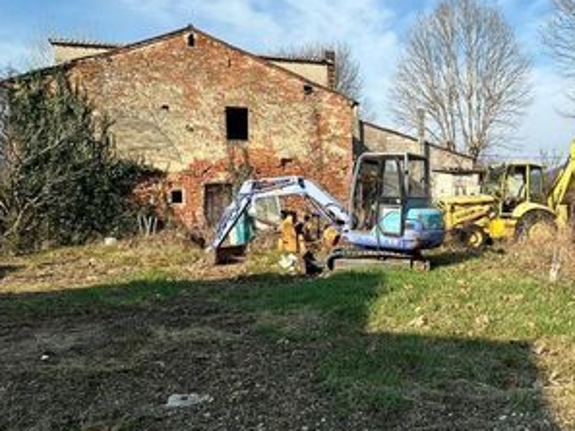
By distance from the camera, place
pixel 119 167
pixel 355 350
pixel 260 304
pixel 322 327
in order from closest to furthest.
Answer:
pixel 355 350 < pixel 322 327 < pixel 260 304 < pixel 119 167

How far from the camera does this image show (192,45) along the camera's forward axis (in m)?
17.7

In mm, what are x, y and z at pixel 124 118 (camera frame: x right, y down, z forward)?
(-4436, -2723, 17596)

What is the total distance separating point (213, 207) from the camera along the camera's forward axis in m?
18.1

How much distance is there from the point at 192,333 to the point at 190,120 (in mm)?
11833

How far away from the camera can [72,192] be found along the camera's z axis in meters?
16.6

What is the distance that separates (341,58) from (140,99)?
1063 inches

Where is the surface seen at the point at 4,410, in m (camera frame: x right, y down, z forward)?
(-2.11, 1.53, 4.81)

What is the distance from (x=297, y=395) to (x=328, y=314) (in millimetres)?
2609

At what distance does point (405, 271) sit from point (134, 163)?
10370 millimetres

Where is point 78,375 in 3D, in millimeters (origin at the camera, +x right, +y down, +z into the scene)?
(-1817, 1465, 5495)

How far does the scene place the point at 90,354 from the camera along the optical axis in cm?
623

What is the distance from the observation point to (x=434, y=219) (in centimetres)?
1018

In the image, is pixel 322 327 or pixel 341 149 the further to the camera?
pixel 341 149

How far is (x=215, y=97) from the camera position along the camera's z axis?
702 inches

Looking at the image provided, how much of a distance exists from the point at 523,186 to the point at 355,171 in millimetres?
6519

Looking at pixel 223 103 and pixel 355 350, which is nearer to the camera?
pixel 355 350

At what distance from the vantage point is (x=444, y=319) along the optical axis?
638cm

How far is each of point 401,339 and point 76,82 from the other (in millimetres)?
14334

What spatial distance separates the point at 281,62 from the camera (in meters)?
22.8

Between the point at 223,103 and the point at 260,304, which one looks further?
the point at 223,103

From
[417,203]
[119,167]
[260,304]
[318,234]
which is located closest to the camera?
[260,304]

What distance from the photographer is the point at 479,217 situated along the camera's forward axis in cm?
1425
